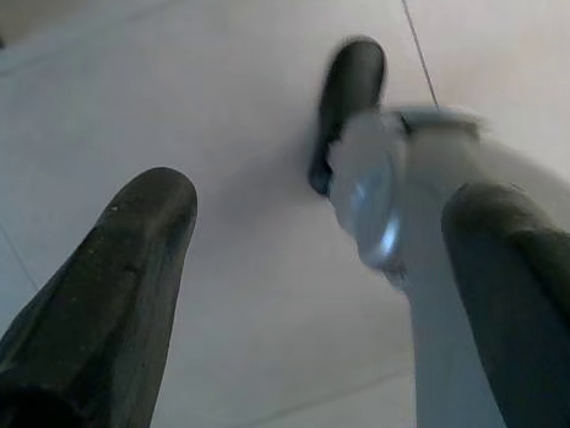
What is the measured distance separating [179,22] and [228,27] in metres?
0.057

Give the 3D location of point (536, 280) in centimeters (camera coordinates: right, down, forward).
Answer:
(3.5, 0.9, 7.0)

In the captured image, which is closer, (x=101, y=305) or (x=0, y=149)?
(x=101, y=305)

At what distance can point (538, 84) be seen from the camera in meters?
0.607

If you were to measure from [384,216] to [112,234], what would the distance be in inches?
8.41

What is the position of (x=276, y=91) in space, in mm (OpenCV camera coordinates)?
(-10, -148, 597)

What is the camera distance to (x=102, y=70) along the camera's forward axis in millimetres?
585

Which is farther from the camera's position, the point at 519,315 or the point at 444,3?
the point at 444,3

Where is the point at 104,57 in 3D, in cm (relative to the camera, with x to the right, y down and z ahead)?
(-21.4, -18.6, 58.0)

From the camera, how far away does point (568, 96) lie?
614mm

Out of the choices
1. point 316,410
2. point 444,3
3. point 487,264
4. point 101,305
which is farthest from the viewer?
point 316,410

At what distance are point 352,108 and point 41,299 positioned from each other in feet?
1.795

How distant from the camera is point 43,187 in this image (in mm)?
634

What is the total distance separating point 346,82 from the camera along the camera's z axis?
0.579m

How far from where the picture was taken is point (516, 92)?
1.996 feet

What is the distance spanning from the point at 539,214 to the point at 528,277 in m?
0.019

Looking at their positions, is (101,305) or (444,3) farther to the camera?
(444,3)

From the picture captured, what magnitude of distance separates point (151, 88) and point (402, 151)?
39.6cm

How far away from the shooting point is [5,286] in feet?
2.218

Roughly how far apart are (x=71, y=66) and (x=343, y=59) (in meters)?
0.324

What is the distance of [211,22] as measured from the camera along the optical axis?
0.569m

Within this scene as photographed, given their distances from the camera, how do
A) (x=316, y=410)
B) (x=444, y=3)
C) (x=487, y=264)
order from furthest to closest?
(x=316, y=410) > (x=444, y=3) > (x=487, y=264)

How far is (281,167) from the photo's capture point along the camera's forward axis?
2.057ft
